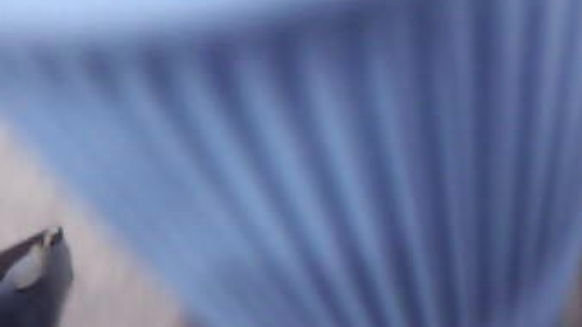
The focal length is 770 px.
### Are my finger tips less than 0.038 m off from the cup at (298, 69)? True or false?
false

